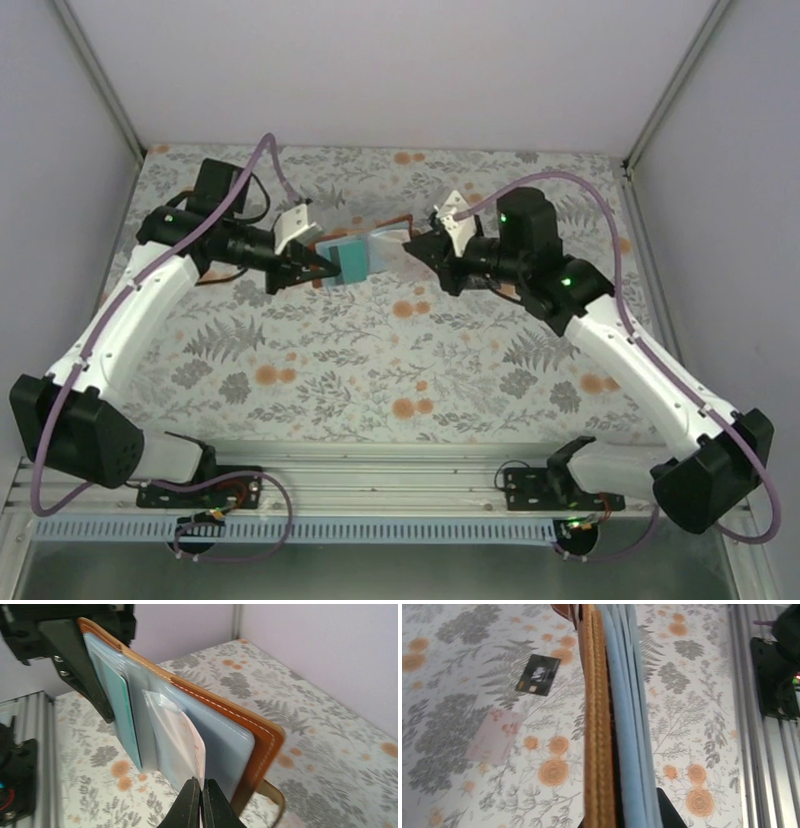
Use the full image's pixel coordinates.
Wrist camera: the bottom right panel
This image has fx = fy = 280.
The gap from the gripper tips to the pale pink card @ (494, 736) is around 14.1 inches.
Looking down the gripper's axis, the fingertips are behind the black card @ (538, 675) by 14.6 inches.
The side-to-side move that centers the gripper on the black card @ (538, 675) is 6.2 inches left.
